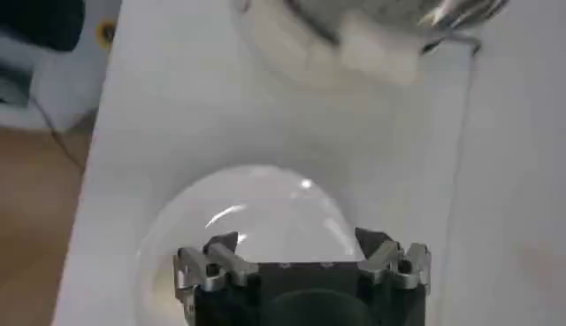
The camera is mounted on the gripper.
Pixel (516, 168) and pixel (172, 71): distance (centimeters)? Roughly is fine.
Around 53 cm.

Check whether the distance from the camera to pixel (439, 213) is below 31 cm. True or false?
False.

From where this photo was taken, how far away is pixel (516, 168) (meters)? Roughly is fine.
Around 0.45 m.

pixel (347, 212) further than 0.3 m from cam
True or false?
True.

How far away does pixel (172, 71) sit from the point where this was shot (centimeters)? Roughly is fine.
Around 39 cm.

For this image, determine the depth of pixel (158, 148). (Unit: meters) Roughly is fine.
Around 0.38 m.

